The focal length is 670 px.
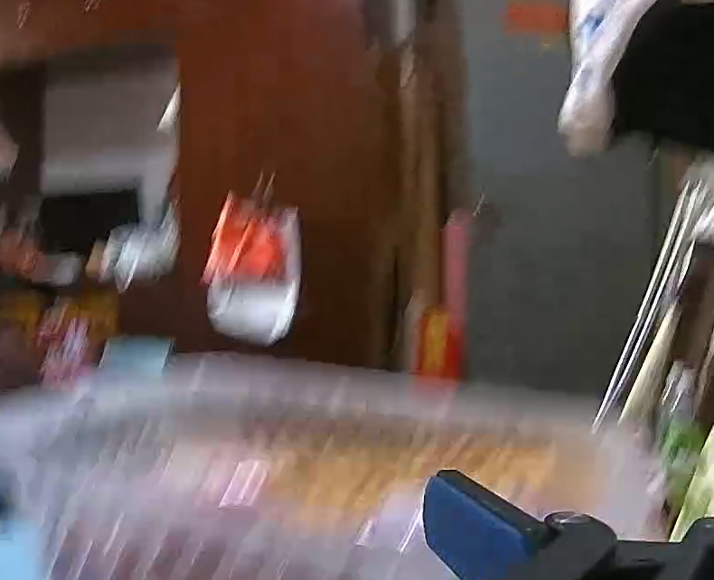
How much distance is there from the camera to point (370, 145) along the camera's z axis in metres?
2.390

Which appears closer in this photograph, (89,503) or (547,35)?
(89,503)

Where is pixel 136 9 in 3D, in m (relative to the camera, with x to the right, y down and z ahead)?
(-0.864, -1.180, 2.525)

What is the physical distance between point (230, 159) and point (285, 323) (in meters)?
0.655

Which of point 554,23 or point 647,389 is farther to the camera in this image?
point 554,23

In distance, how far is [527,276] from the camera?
2.593 meters

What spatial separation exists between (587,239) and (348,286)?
37.96 inches

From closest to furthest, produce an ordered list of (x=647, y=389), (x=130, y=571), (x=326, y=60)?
(x=130, y=571), (x=647, y=389), (x=326, y=60)

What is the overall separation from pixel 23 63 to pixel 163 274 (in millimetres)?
1287

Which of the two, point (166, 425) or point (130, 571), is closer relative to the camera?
point (130, 571)

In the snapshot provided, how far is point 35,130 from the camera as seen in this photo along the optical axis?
320.4 cm

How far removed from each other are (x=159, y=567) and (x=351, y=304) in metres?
2.208

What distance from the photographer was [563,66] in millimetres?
2490

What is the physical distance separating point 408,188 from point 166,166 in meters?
1.158

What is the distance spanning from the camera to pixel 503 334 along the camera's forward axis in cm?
262.1

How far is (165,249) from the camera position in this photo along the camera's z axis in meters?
2.657

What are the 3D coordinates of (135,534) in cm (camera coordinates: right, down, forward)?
(-8.2, 9.4, 23.6)

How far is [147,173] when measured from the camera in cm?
306.4

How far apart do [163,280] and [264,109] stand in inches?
30.78

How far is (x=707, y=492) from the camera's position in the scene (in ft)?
2.253

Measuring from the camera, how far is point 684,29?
1.071 meters

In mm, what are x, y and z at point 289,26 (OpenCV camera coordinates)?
(-220, -988, 2396)

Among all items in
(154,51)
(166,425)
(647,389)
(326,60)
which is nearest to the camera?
(166,425)
